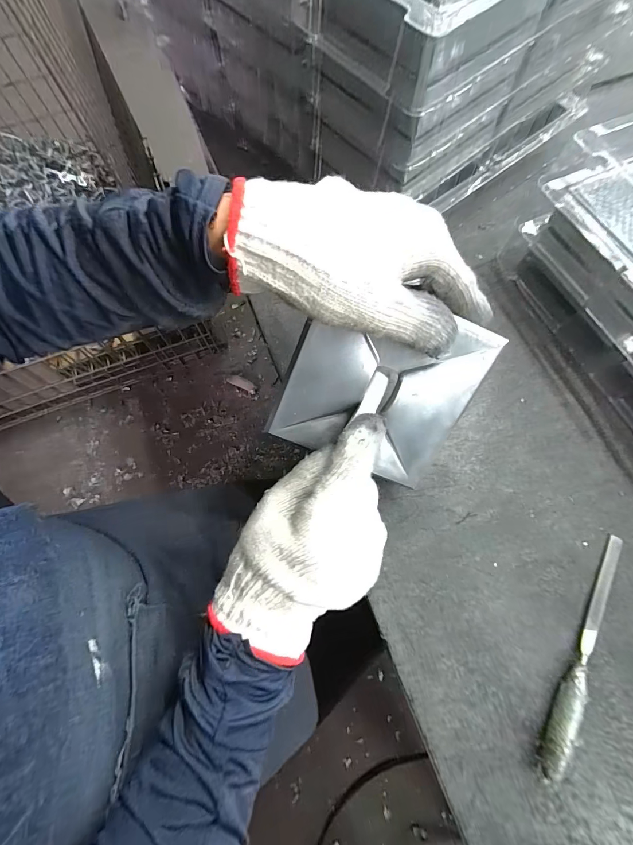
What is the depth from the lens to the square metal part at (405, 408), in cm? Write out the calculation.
Opposite edges: (297, 345), (465, 410)
True size across the line of sight ≈ 12.7 cm
Apparent size = sqrt((465 - 297)^2 + (410 - 345)^2) = 180 px
Focal length ≈ 340 px
Distance = focal length * true size / apparent size = 340 * 12.7 / 180 = 24.0 cm
